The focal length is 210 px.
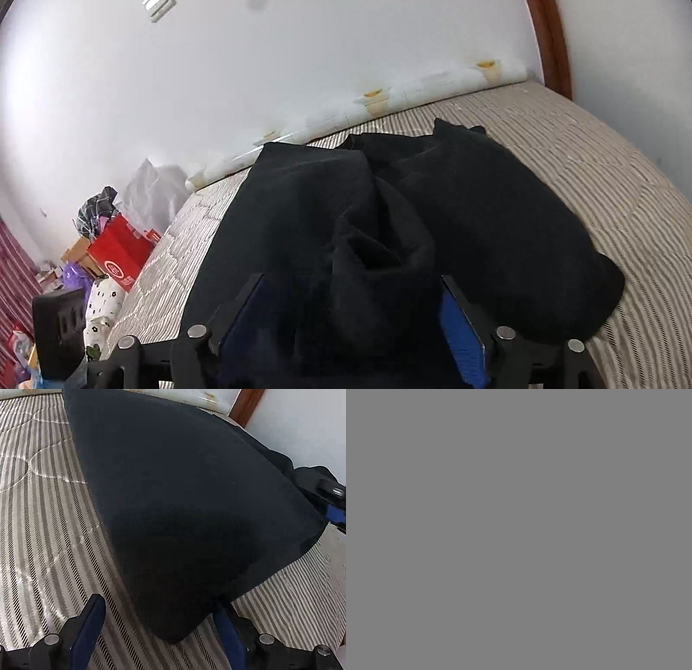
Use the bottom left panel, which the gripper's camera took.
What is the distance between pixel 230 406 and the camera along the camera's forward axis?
613 mm

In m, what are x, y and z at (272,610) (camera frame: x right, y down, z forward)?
(0.095, 0.074, 0.171)

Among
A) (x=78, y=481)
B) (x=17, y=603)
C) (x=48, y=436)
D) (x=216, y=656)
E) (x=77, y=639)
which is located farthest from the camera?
(x=48, y=436)

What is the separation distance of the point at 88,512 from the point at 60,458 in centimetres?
8.8

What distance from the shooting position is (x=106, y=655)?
10.3cm

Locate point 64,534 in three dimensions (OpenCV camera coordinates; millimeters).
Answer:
(-82, 3, 145)

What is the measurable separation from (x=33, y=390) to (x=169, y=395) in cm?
34.8

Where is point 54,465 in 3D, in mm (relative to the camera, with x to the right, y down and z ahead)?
(-122, -69, 187)

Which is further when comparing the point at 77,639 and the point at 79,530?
the point at 79,530

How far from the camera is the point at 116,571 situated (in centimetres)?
14.2

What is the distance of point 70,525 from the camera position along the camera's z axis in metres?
0.152

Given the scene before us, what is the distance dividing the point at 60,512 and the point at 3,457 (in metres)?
0.125

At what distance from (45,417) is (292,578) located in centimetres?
41.5

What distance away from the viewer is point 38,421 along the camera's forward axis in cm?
24.4

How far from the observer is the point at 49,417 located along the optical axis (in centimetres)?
25.7

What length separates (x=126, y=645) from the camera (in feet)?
0.365

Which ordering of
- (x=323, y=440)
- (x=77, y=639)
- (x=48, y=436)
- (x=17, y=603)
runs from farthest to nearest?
(x=323, y=440) → (x=48, y=436) → (x=17, y=603) → (x=77, y=639)

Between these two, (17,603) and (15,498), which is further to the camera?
(15,498)

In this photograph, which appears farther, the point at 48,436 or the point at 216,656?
the point at 48,436

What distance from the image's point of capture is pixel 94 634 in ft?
0.276

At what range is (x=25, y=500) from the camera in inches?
5.90

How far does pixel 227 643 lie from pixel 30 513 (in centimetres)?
16.7

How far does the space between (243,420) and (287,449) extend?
0.184 meters
